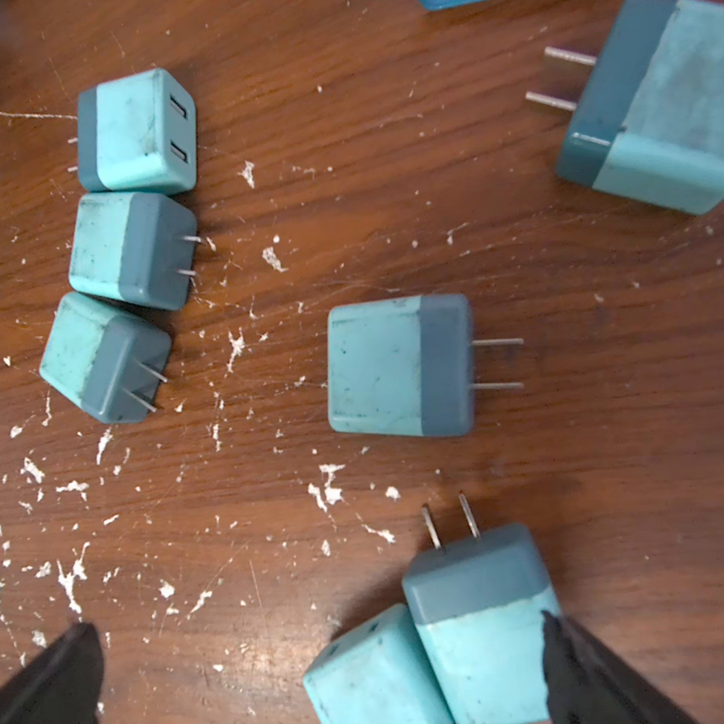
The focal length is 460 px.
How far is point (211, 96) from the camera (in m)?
0.21
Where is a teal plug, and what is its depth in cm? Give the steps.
Position in the image: (137, 144)
Endpoints: (77, 131), (195, 131)
Size in the image = 195 - 77 = 118 px
Physical size ≈ 5.1 cm
Distance from the camera = focal length * physical size / size in the image = 460 * 5.1 / 118 = 19.9 cm
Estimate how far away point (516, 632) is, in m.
0.14
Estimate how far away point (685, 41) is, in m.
0.12
